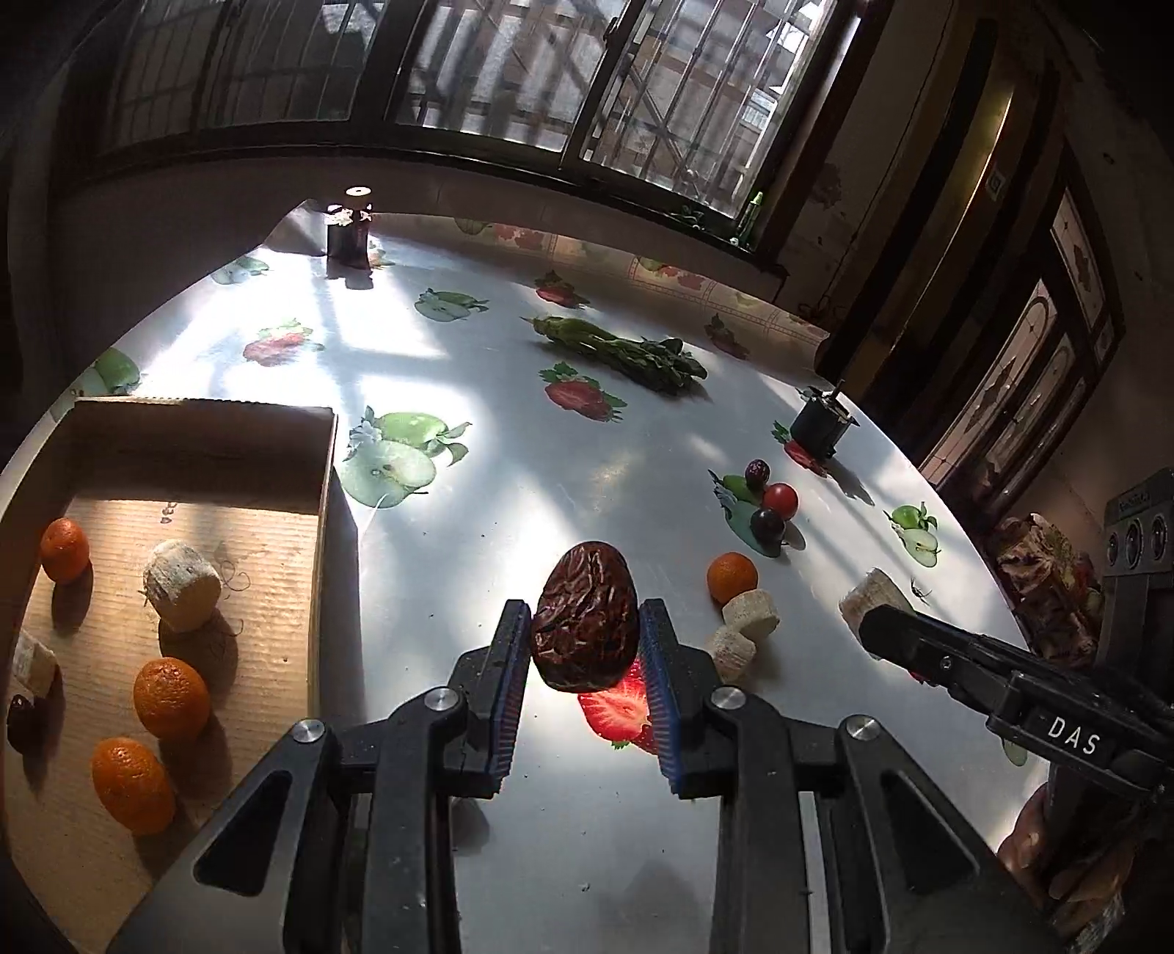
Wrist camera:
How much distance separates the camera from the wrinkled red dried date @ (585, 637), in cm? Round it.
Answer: 10
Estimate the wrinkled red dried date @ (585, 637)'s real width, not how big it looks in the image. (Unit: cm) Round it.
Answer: 3
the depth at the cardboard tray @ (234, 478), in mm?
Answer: 194
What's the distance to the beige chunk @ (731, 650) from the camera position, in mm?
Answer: 203
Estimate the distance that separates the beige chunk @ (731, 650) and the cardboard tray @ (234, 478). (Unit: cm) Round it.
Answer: 28
